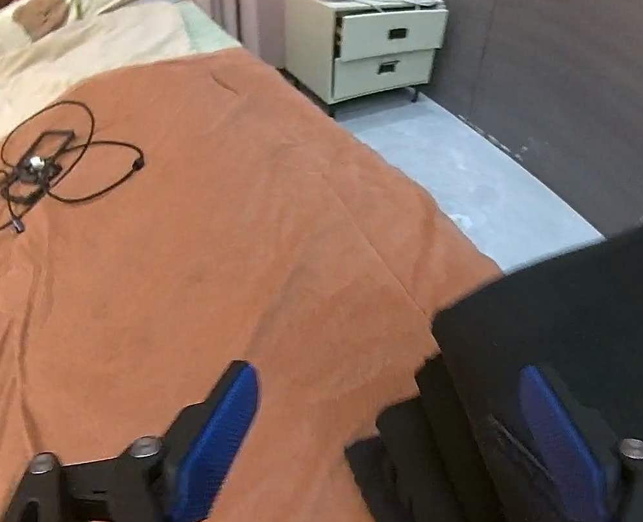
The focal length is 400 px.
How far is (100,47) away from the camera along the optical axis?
75.8 centimetres

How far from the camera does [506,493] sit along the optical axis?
0.453 ft

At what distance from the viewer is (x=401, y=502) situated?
22.1 centimetres

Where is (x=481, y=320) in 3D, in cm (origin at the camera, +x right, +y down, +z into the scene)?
(7.0, 2.7, 16.7)

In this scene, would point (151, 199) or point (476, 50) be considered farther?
point (476, 50)

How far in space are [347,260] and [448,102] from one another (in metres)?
1.156

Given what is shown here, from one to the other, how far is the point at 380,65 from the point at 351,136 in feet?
2.668

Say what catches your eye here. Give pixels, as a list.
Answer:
- black cable (39,177)

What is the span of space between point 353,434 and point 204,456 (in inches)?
8.79

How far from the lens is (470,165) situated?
1127mm

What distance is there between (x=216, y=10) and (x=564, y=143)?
116.1cm

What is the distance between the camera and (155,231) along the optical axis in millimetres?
393

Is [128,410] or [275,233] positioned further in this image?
[275,233]

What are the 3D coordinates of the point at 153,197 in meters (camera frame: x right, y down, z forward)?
(-0.190, -0.069, 0.419)

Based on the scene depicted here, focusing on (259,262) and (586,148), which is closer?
(259,262)

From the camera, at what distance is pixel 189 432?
3.19 inches

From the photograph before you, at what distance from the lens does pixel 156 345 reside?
0.325 meters

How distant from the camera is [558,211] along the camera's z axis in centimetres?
100.4
